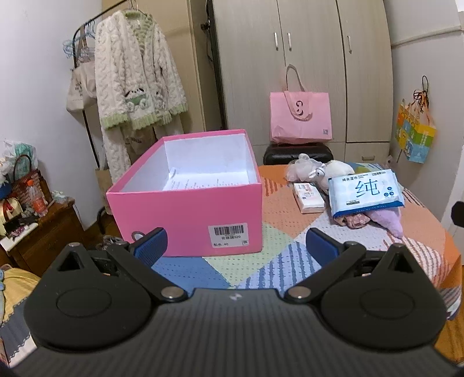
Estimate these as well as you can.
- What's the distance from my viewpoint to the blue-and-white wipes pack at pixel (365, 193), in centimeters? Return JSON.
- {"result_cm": 30.4}
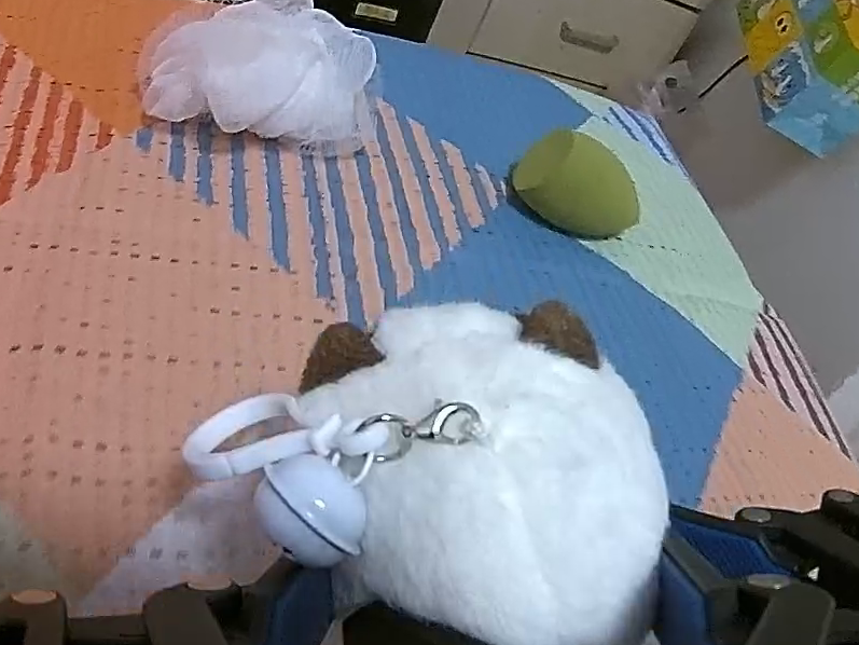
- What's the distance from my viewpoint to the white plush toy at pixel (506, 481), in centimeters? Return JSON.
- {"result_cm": 12.7}
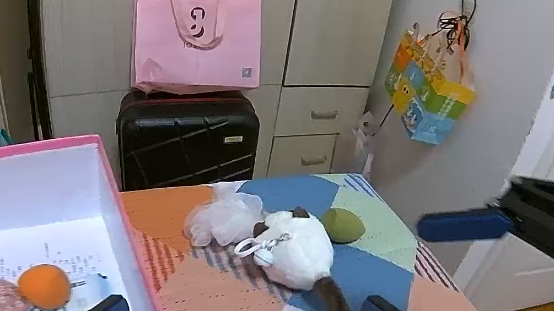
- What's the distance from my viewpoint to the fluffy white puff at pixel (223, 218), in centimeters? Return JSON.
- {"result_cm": 42.6}
